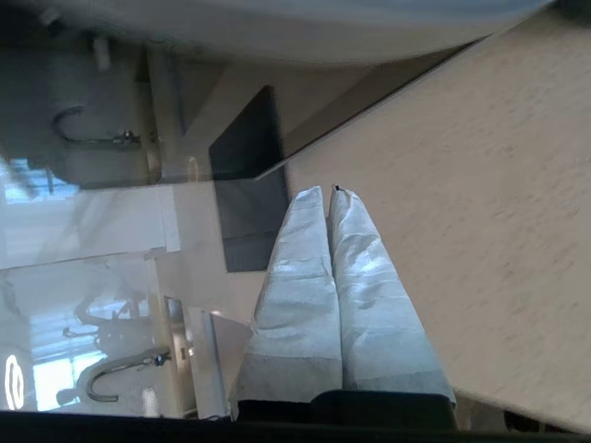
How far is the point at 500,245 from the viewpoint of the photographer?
0.247 meters

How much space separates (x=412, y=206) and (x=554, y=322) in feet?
0.390

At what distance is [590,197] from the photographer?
0.202 metres

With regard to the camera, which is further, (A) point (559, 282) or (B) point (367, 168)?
(B) point (367, 168)

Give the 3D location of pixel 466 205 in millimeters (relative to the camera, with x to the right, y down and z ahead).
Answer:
(113, -10, 264)

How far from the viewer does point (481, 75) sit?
24.1cm

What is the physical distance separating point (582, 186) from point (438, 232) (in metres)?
0.097

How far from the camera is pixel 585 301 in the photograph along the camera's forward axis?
0.692 feet

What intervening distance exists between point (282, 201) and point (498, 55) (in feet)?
0.994

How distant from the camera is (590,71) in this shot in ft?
0.634

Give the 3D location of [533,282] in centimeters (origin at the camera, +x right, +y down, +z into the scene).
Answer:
(13.9, 3.6, 23.3)

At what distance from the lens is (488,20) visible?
0.151 metres

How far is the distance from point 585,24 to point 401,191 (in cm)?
15.1

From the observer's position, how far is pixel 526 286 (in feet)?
0.779

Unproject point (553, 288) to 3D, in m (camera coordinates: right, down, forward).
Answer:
(0.145, 0.038, 0.224)

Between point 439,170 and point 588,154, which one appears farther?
point 439,170

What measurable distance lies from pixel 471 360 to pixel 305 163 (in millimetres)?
244

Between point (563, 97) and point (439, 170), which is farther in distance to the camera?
point (439, 170)

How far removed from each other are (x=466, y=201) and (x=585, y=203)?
0.228ft

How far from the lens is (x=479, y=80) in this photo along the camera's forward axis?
242mm

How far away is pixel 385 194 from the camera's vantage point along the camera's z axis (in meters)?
0.325
